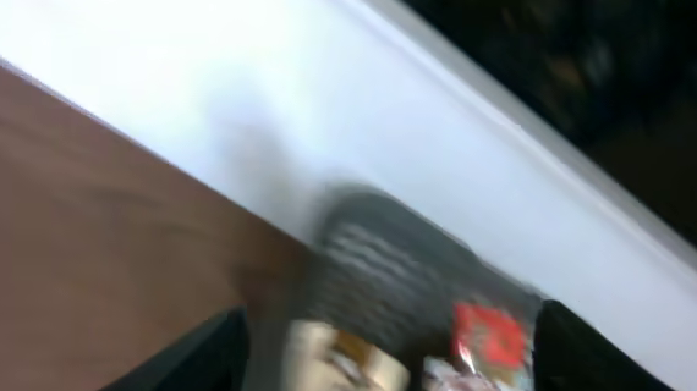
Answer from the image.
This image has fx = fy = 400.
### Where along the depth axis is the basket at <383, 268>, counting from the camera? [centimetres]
44 cm

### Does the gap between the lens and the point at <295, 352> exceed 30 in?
No

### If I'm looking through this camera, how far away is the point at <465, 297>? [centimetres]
45 cm

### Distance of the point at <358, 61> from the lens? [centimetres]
42 cm

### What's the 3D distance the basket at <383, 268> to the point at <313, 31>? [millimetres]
265 mm

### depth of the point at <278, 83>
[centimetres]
47 cm

